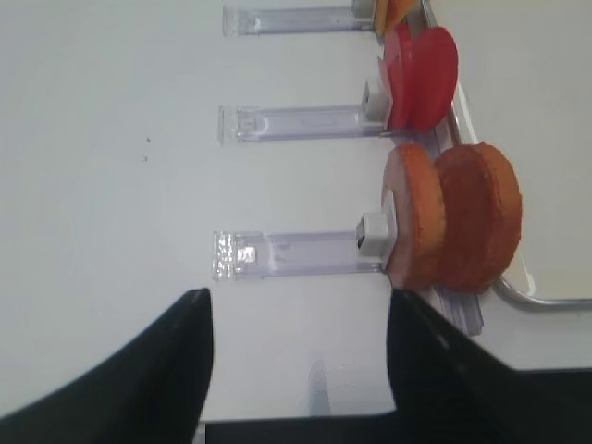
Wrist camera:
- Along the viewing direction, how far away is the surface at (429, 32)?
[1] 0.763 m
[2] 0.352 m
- 2
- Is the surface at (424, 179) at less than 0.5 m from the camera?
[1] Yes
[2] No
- 1
